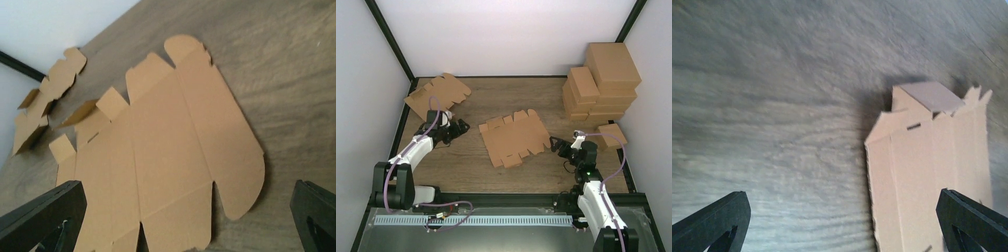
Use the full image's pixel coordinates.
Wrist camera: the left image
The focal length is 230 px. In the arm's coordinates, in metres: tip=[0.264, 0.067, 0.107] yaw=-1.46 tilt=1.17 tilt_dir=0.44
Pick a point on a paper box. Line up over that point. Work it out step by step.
Paper box: pixel (168, 159)
Spot straight below the gripper: (272, 226)
Gap right in the image ≈ -0.099 m
Gap up in the image ≈ 0.076 m
Image right, in the arm's axes = (cos(yaw), sin(yaw)) = (cos(-1.46), sin(-1.46)) = (0.111, -0.994)
Image up, in the arm's axes = (-sin(yaw), cos(yaw)) = (0.994, 0.111)
Move = gap right * image right + gap up * image up = -0.099 * (0.111, -0.994) + 0.076 * (0.994, 0.111) = (0.065, 0.107) m
Target = tip + move = (0.264, 0.067) + (0.065, 0.107) = (0.329, 0.174) m
Distance to move = sqrt(0.065^2 + 0.107^2) = 0.125 m
Lined up to begin with (within 0.02 m)? 0.125 >= 0.02, so no
